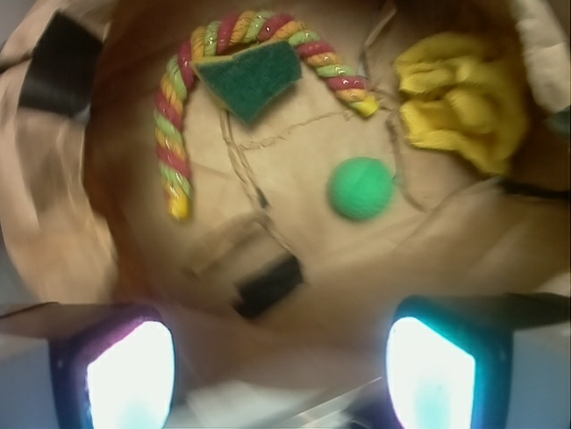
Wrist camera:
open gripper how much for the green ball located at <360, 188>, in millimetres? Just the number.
41
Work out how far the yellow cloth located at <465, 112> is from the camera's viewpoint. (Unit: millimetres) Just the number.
167
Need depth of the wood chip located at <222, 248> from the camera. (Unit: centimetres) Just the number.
18.6
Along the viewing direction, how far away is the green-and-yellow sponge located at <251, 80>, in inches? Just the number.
6.7
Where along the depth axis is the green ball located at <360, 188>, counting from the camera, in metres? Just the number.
0.177
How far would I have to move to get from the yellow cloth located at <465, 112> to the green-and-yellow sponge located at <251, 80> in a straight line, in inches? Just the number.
5.0
